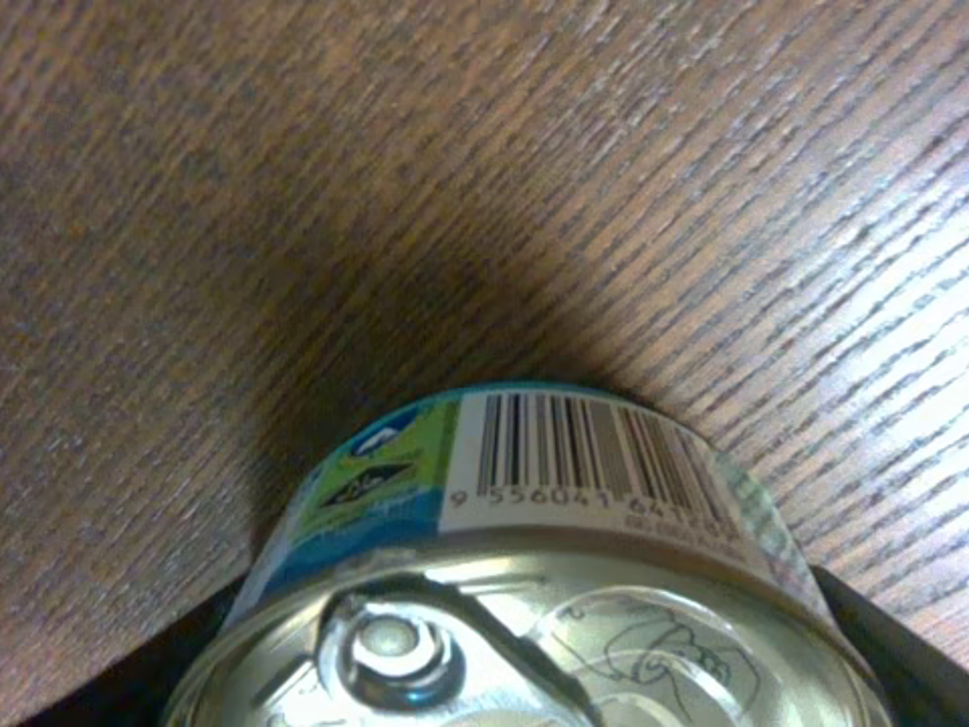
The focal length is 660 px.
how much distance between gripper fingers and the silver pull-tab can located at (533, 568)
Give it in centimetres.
I'd put it at 4.1 cm.
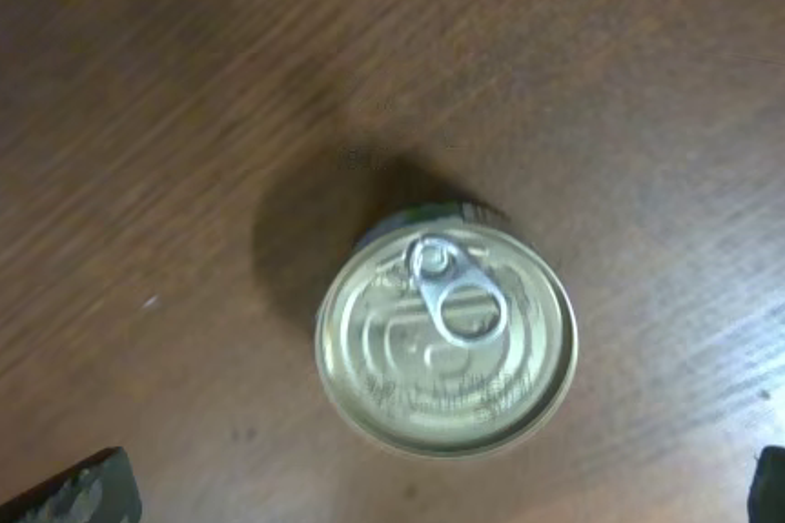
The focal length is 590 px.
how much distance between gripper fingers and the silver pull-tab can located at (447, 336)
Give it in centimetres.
I'd put it at 7.7 cm.
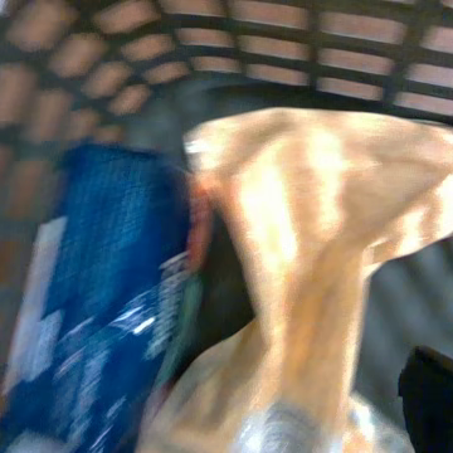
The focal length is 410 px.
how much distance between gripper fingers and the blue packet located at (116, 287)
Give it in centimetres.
I'd put it at 8.1 cm.
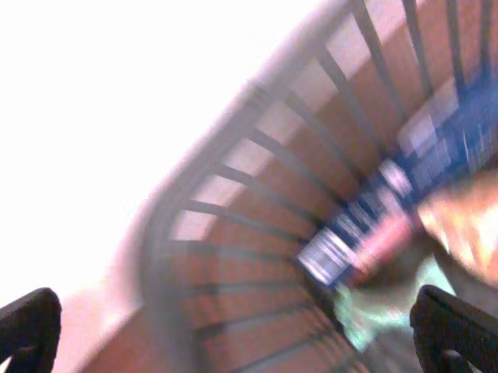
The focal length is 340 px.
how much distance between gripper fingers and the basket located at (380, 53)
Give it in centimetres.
I'd put it at 24.4 cm.
